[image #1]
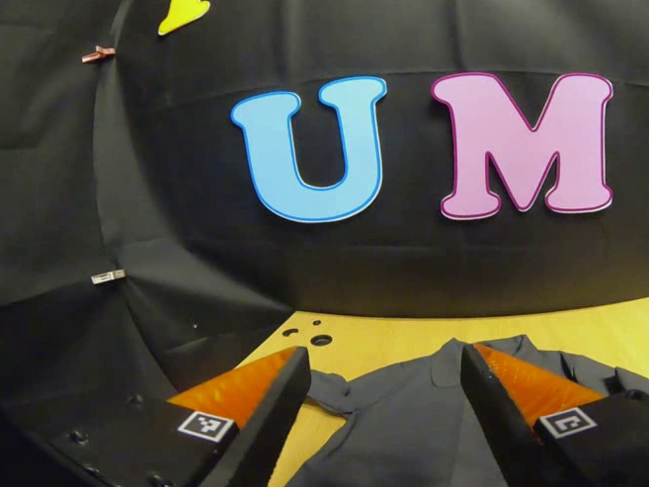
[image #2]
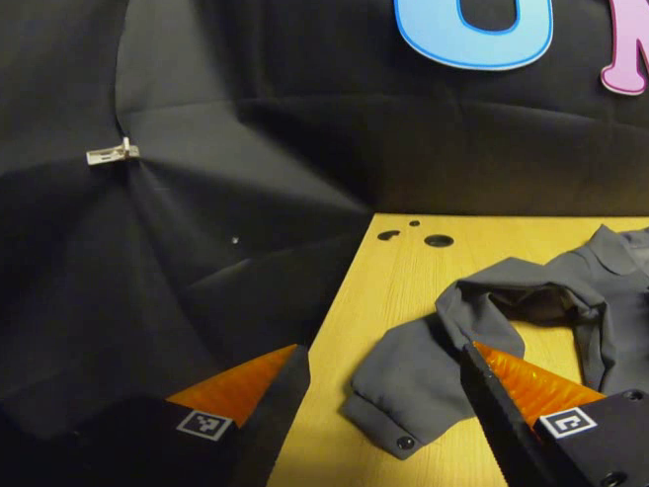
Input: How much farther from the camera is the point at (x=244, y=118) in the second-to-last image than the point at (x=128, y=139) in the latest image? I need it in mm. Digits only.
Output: 159
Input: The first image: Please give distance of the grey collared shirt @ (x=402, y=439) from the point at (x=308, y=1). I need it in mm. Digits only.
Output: 914
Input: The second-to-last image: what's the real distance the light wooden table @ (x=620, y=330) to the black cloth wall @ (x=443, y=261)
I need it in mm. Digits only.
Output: 475
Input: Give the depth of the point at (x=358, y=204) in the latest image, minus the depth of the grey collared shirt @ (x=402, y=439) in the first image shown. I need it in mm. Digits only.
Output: 264
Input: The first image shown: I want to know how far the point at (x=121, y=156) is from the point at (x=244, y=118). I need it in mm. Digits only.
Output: 427
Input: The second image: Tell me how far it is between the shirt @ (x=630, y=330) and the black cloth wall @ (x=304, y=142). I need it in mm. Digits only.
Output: 611
